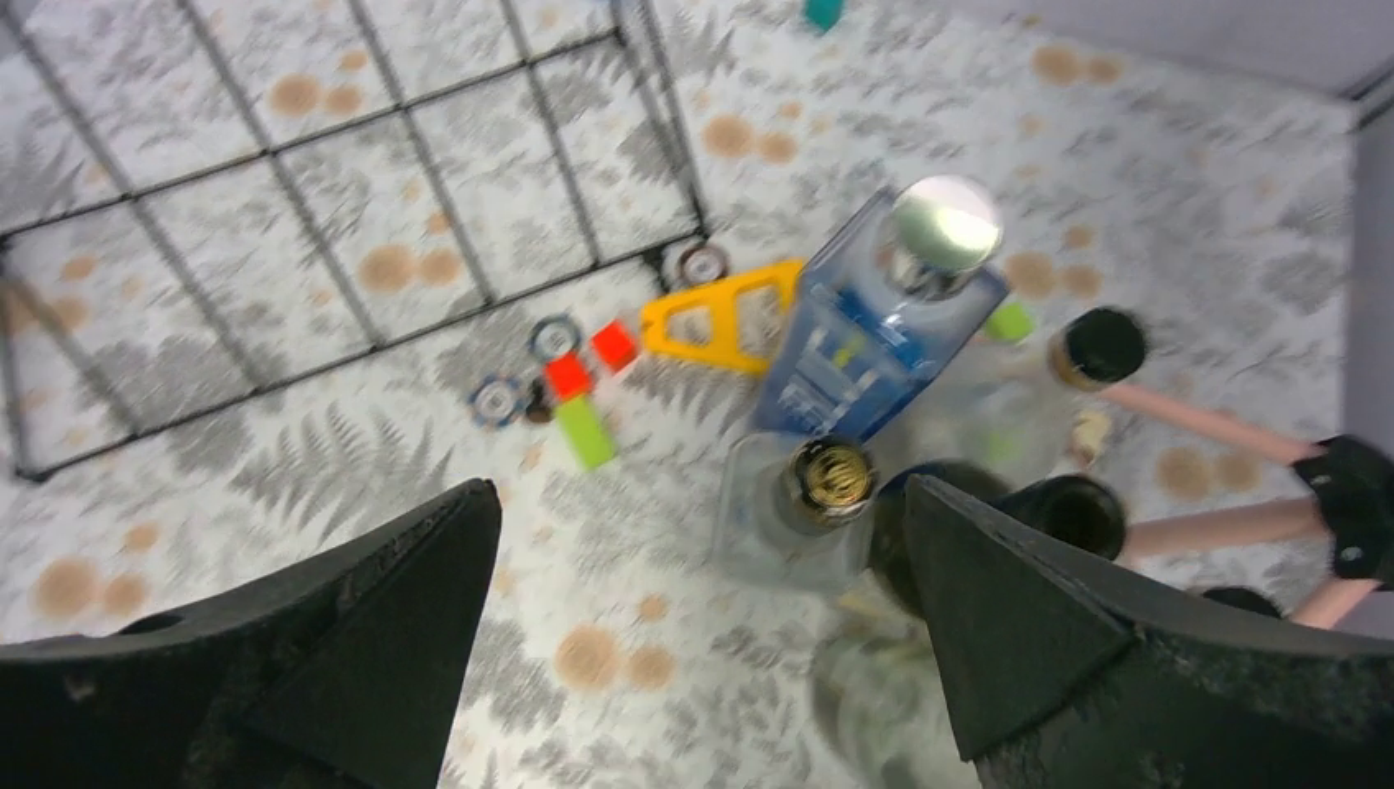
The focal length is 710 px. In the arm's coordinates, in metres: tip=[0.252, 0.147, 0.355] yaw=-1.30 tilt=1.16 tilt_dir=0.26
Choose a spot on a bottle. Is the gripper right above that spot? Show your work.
Bottle: pixel (903, 295)
Spot straight below the gripper: (698, 573)
Gap right in the picture ~ 0.066 m
Gap up in the picture ~ 0.074 m
Picture right, in the arm's axes = (cos(yaw), sin(yaw)) = (cos(-1.30), sin(-1.30)) = (0.267, -0.964)
Picture up, in the arm's axes = (-sin(yaw), cos(yaw)) = (0.964, 0.267)
Move = gap right * picture right + gap up * picture up = 0.066 * (0.267, -0.964) + 0.074 * (0.964, 0.267) = (0.089, -0.044) m
Target = tip + move = (0.252, 0.147) + (0.089, -0.044) = (0.341, 0.103) m
Length of the move = sqrt(0.089**2 + (-0.044)**2) = 0.099 m
Lined up (within 0.02 m)? 0.099 >= 0.02, so no
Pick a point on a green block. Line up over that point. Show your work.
Green block: pixel (577, 418)
Spot straight below the gripper: (698, 573)
Gap right in the picture ~ -0.085 m
Gap up in the picture ~ 0.106 m
Picture right, in the arm's axes = (cos(yaw), sin(yaw)) = (cos(-1.30), sin(-1.30)) = (0.267, -0.964)
Picture up, in the arm's axes = (-sin(yaw), cos(yaw)) = (0.964, 0.267)
Move = gap right * picture right + gap up * picture up = -0.085 * (0.267, -0.964) + 0.106 * (0.964, 0.267) = (0.079, 0.110) m
Target = tip + move = (0.252, 0.147) + (0.079, 0.110) = (0.331, 0.257) m
Length of the move = sqrt(0.079**2 + 0.110**2) = 0.135 m
Lined up before the move (within 0.02 m)? 0.135 >= 0.02, so no
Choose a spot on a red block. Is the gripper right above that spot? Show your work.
Red block: pixel (612, 341)
Spot straight below the gripper: (698, 573)
Gap right in the picture ~ -0.061 m
Gap up in the picture ~ 0.159 m
Picture right, in the arm's axes = (cos(yaw), sin(yaw)) = (cos(-1.30), sin(-1.30)) = (0.267, -0.964)
Picture up, in the arm's axes = (-sin(yaw), cos(yaw)) = (0.964, 0.267)
Move = gap right * picture right + gap up * picture up = -0.061 * (0.267, -0.964) + 0.159 * (0.964, 0.267) = (0.137, 0.101) m
Target = tip + move = (0.252, 0.147) + (0.137, 0.101) = (0.389, 0.248) m
Length of the move = sqrt(0.137**2 + 0.101**2) = 0.170 m
Lined up (within 0.02 m)? 0.170 >= 0.02, so no
